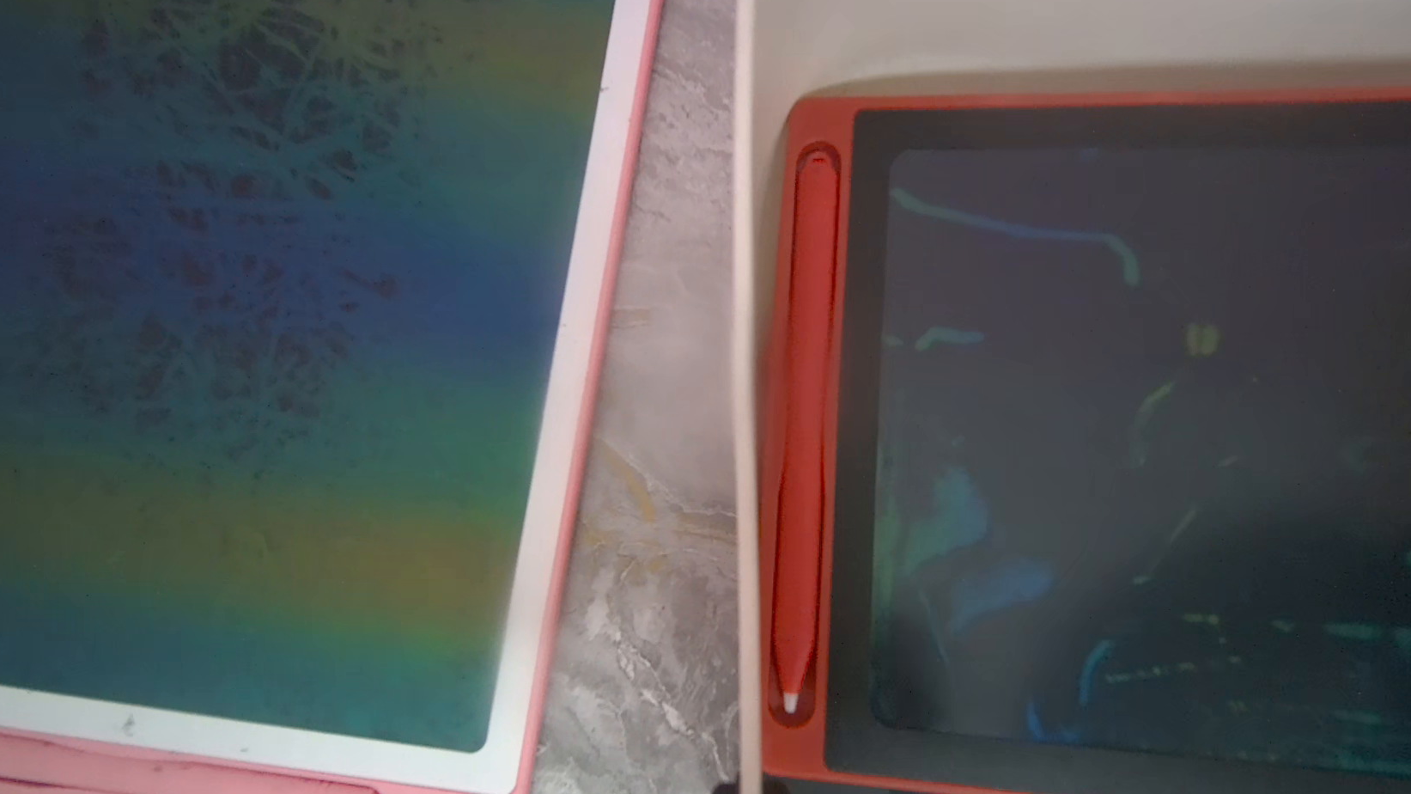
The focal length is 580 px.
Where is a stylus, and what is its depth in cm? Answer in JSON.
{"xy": [795, 599], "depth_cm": 13.2}
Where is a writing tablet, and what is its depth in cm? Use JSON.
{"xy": [1201, 387], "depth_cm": 13.1}
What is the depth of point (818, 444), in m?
0.14
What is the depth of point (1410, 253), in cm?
13.0
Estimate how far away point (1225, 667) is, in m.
0.13
